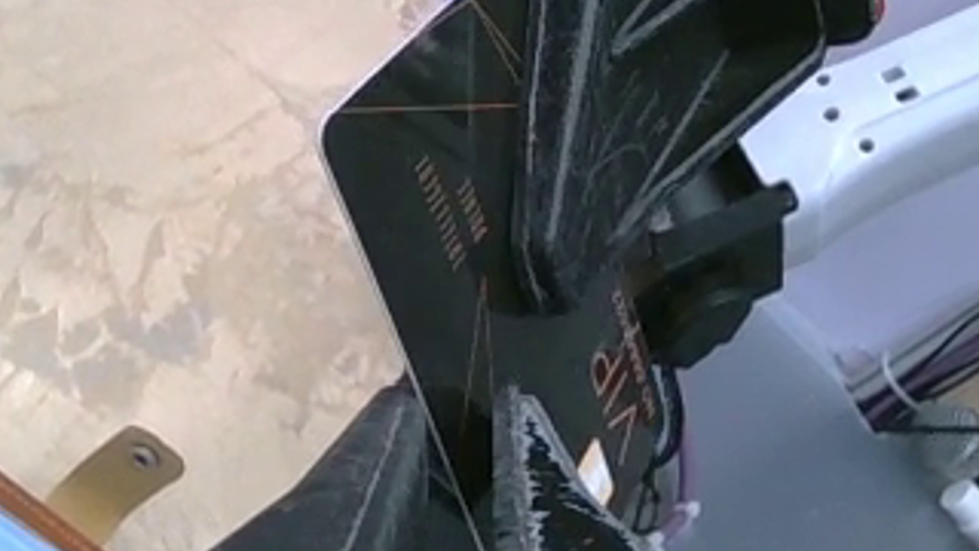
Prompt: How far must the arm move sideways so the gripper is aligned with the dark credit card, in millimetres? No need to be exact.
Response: 3 to the left

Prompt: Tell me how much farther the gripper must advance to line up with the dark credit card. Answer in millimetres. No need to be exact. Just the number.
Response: 17

